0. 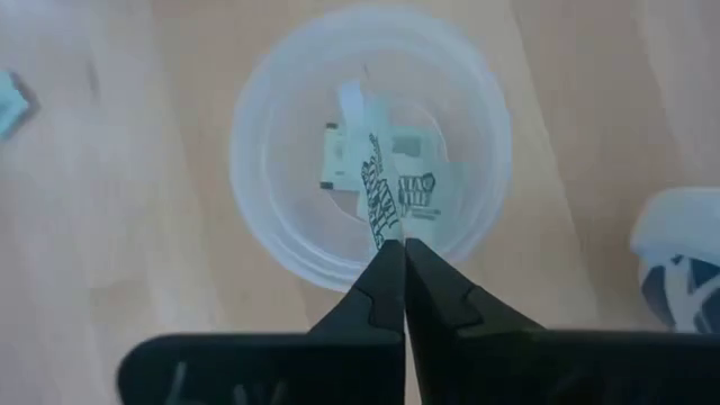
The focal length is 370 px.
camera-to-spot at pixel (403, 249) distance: 9.7 cm.
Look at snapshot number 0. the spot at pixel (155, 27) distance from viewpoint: 21.3 cm.
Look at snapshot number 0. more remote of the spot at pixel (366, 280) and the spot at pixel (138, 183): The spot at pixel (138, 183).
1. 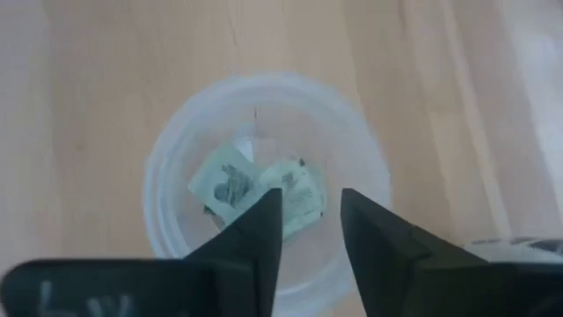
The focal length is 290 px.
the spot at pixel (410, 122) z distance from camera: 20.0 cm.
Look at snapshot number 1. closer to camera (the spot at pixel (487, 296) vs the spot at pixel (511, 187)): The spot at pixel (487, 296).
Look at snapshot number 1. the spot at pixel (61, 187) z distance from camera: 15.1 cm.
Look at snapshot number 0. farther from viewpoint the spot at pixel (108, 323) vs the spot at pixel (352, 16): The spot at pixel (108, 323).
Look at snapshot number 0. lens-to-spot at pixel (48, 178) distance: 23.1 cm.
